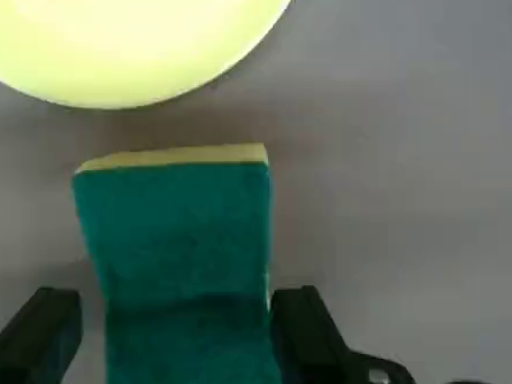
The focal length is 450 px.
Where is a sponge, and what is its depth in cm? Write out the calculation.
Pixel: (176, 220)
Edge pixels: (103, 288), (266, 275)
Size in pixels = √((266 - 103)² + (288 - 275)²) = 164 px
Real size ≈ 5.9 cm
Depth = focal length · real size / size in pixels = 450 · 5.9 / 164 = 16.2 cm
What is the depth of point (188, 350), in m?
0.163
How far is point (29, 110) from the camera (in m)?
0.172
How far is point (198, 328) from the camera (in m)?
0.162
